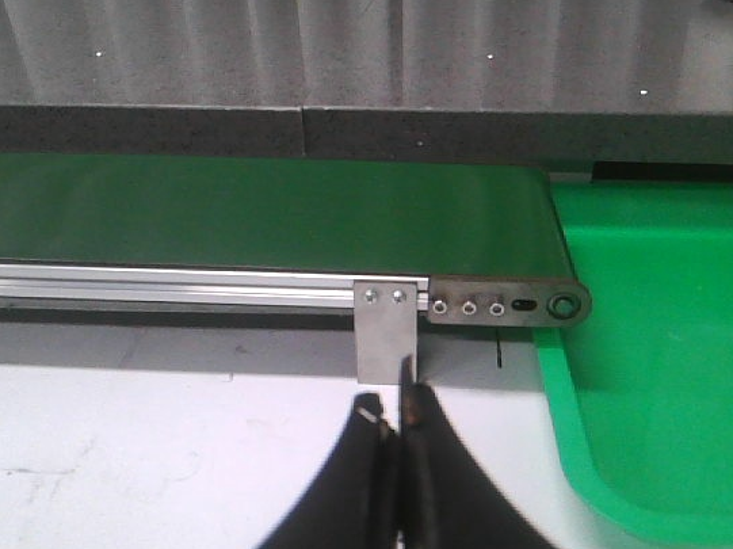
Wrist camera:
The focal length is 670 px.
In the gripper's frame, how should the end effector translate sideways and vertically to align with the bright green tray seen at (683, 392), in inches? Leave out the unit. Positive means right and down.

(6.2, 4.9)

